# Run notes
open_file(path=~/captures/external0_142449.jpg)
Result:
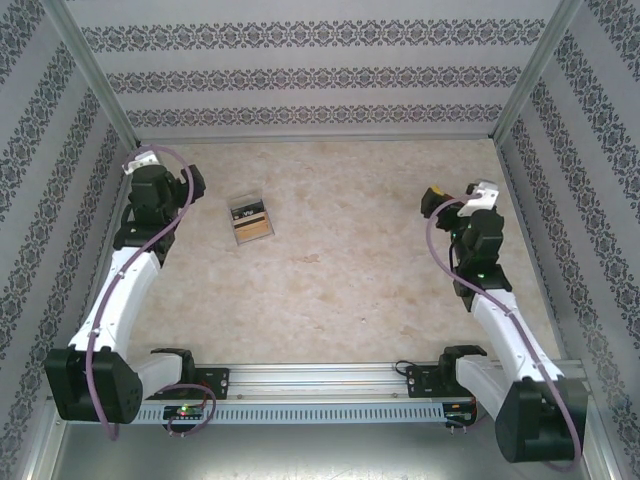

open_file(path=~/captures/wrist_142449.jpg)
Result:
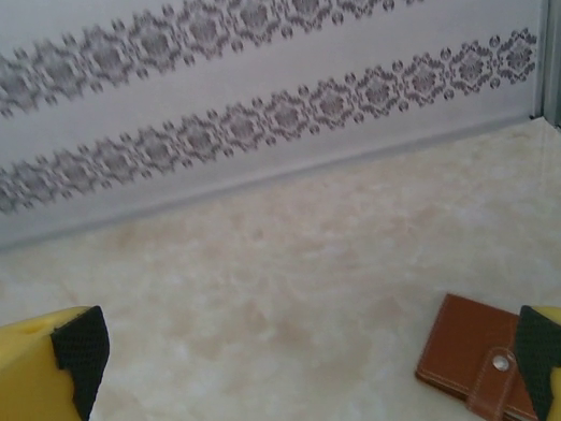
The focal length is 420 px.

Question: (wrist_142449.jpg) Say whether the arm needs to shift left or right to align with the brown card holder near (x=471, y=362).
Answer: Right

